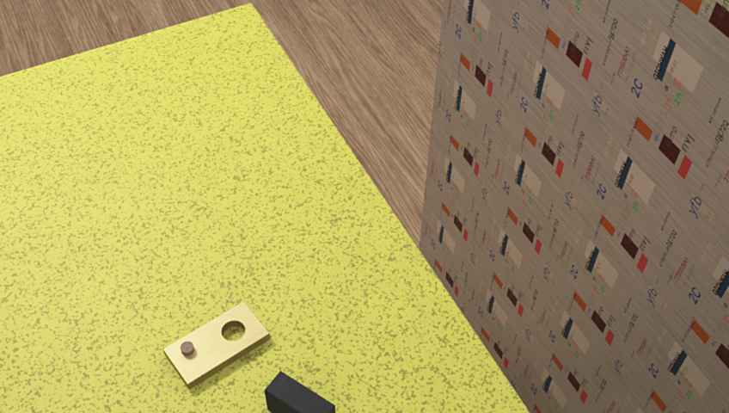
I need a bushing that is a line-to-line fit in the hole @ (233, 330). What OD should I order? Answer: 2.3 cm
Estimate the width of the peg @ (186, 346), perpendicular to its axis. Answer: 1.3 cm
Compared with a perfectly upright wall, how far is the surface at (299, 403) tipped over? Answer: 90°
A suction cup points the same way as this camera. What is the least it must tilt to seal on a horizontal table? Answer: 40°
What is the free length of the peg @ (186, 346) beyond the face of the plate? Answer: 0.6 cm
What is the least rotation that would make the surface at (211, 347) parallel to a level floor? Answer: 0°
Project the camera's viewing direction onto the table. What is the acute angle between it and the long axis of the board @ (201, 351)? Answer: 52°
